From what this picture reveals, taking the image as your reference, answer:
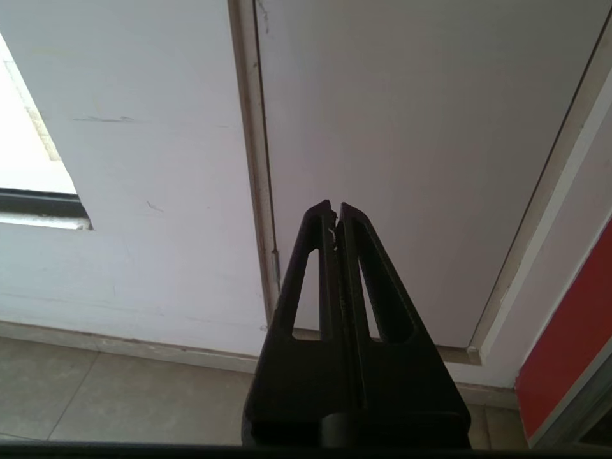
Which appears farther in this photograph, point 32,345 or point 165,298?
point 32,345

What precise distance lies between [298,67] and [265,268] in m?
0.483

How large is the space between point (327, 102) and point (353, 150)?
10.1 cm

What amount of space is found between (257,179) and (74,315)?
823 millimetres

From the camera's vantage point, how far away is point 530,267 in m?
0.844

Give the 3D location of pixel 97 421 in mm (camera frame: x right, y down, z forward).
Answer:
(-600, 553, 1167)

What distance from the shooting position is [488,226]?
0.833 meters

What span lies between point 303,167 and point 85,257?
2.103 feet

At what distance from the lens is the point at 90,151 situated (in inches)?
32.47

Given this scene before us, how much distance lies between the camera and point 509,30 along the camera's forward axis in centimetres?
60.4

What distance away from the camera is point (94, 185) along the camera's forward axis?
34.74 inches

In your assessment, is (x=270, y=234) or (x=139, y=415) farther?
(x=139, y=415)

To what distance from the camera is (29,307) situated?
1.265 m

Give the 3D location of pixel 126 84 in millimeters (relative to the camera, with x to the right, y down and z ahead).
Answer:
(-313, -253, 717)

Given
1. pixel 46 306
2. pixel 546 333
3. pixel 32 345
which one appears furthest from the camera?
pixel 32 345

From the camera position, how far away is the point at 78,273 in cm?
110.1

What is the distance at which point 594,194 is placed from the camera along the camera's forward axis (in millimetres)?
714

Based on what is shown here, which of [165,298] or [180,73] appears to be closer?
[180,73]

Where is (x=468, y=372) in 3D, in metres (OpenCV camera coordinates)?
(0.439, 0.386, 1.117)

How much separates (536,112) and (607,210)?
0.225 metres

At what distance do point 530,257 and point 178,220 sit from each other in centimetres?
74.2

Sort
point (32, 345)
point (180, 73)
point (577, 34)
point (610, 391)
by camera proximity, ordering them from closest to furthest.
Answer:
point (577, 34) < point (180, 73) < point (610, 391) < point (32, 345)

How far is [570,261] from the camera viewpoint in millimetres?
811
